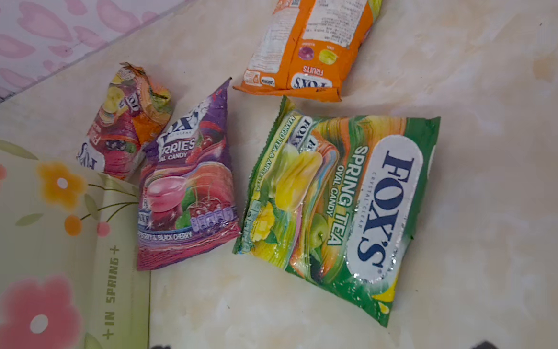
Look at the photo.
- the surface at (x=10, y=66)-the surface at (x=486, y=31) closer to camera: the surface at (x=486, y=31)
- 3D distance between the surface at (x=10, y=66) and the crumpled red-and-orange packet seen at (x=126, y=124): 46.3 centimetres
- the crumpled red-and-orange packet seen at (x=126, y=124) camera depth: 38.4 centimetres
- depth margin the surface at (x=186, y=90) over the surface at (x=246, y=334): 15.0 centimetres
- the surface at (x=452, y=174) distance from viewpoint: 22.3 centimetres
